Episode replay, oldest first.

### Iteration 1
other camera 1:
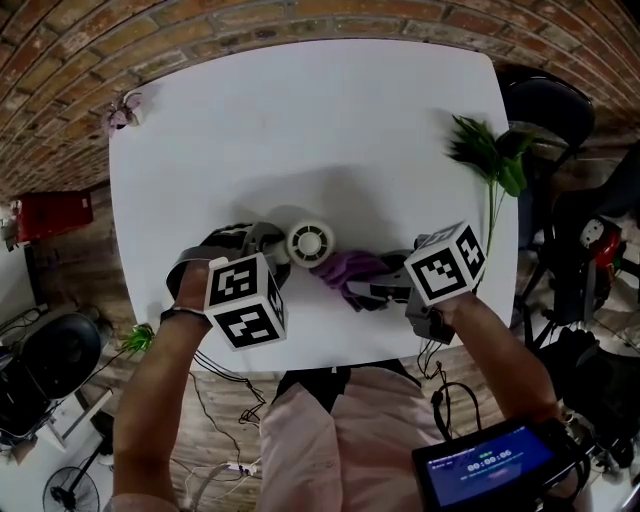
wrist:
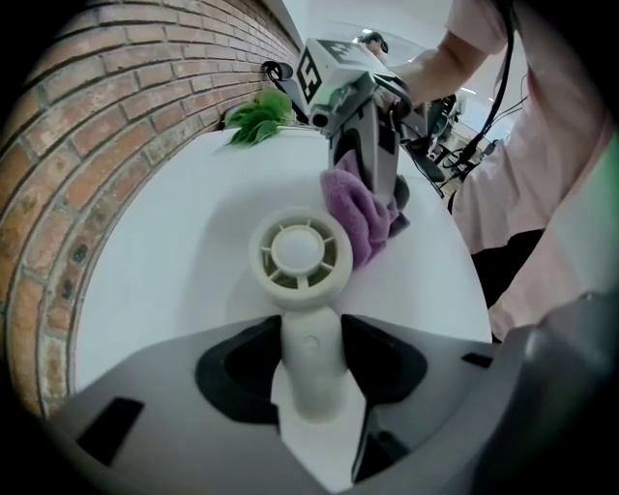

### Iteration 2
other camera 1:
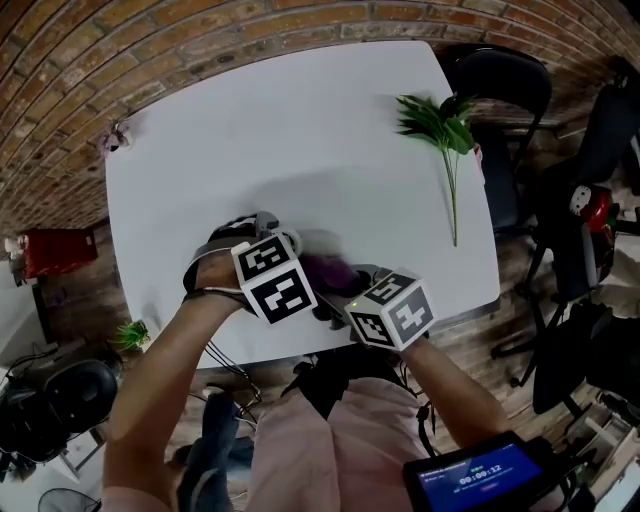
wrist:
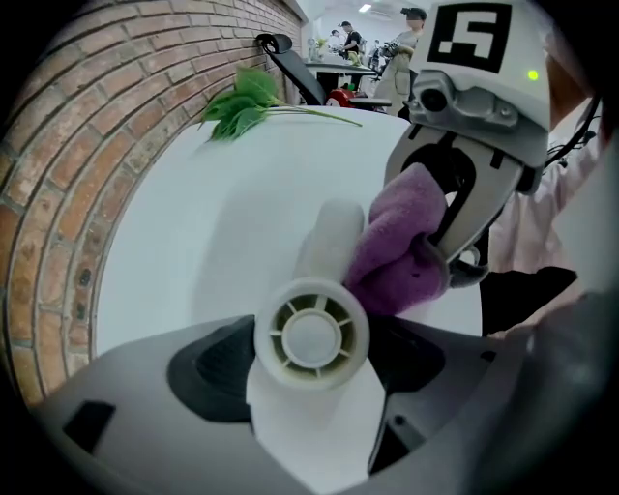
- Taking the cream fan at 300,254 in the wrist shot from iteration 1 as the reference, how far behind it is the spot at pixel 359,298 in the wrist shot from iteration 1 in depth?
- about 0.036 m
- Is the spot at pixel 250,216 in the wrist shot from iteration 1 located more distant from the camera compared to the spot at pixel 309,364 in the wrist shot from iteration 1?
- yes
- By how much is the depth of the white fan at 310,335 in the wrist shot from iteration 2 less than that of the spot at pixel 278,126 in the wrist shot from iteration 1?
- 0.206 m
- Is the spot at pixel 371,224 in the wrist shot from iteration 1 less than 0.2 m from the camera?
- yes
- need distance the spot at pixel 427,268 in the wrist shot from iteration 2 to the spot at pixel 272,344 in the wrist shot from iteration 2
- about 0.098 m
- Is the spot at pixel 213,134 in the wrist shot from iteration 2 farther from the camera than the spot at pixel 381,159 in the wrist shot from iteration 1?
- yes
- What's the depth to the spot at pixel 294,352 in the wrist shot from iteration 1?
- about 0.073 m
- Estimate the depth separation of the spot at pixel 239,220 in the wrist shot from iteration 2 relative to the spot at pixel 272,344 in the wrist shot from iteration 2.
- about 0.080 m
